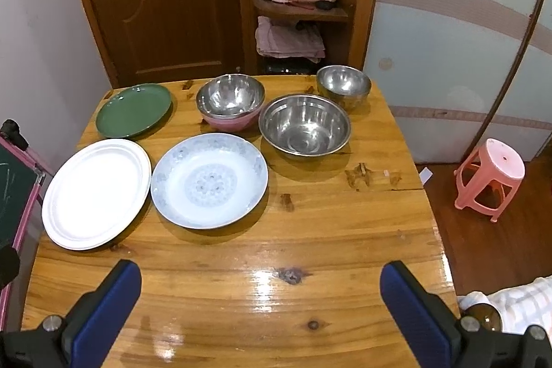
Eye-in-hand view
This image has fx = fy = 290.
The patterned blue-white plate @ (208, 180) is roughly 17.9 cm across.
Of the green plate @ (133, 109) and the pink stool @ (498, 166), the more distant from the viewpoint is the pink stool.
The distance from the camera to the small steel bowl @ (299, 124) is 50.0 cm.
